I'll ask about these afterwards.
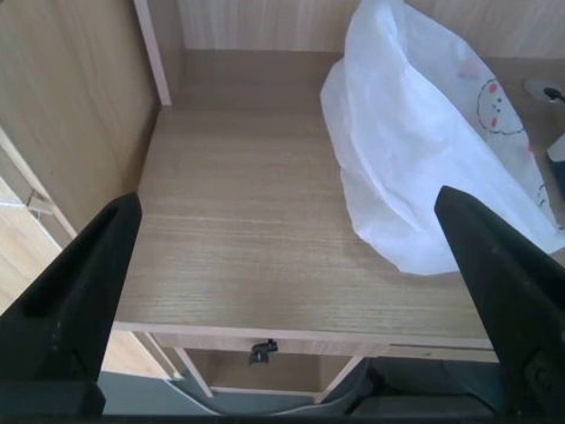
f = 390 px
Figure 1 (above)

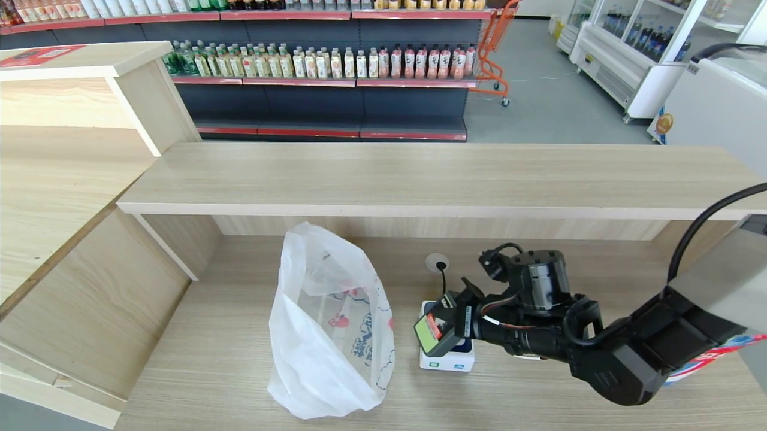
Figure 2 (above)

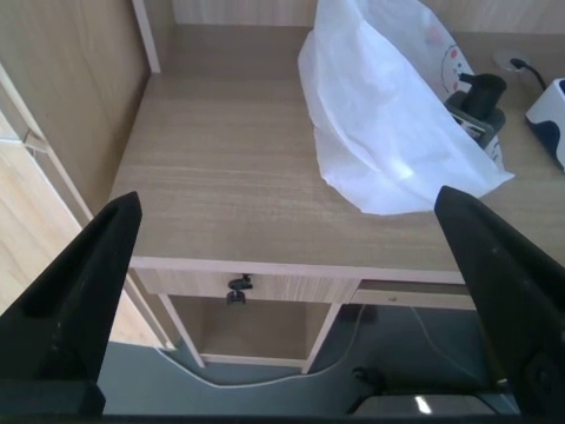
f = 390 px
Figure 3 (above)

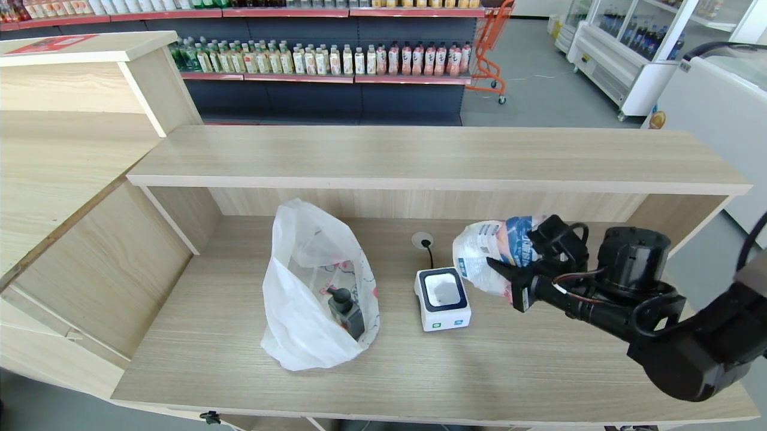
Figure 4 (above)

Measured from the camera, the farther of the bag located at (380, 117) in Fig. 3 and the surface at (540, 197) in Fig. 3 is the surface at (540, 197) in Fig. 3.
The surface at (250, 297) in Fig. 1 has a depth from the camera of 0.397m.
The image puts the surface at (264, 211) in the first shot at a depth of 0.458m.
